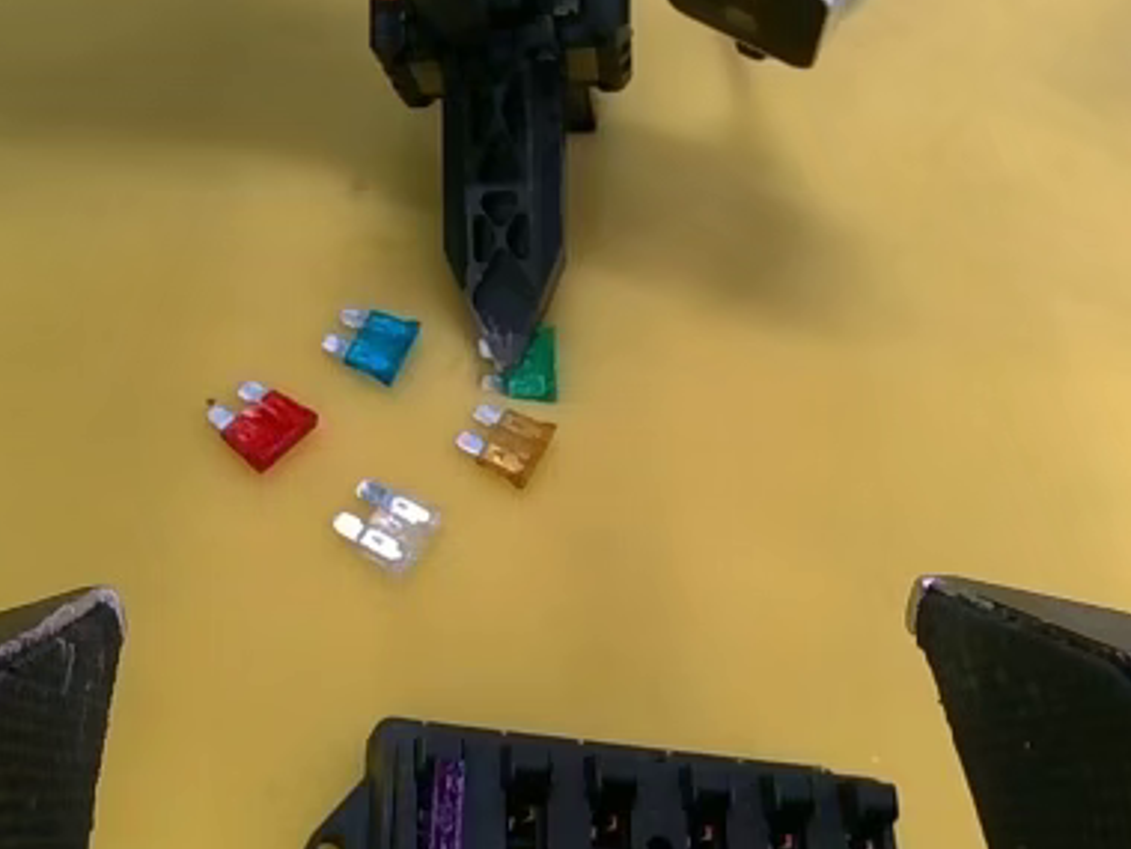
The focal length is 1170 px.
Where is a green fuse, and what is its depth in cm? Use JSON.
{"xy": [531, 376], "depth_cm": 27.0}
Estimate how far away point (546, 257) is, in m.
0.272
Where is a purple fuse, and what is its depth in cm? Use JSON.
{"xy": [447, 778], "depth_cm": 19.2}
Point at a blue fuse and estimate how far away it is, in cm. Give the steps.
Location: (379, 338)
Opposite edges: (342, 324), (406, 356)
Apparent span = √((406 − 342)² + (356 − 324)²) = 72 px
Physical span ≈ 1.7 cm
Distance = focal length × physical span / apparent span = 1170 × 1.7 / 72 = 27.6 cm
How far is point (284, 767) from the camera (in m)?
0.213
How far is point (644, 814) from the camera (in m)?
0.194
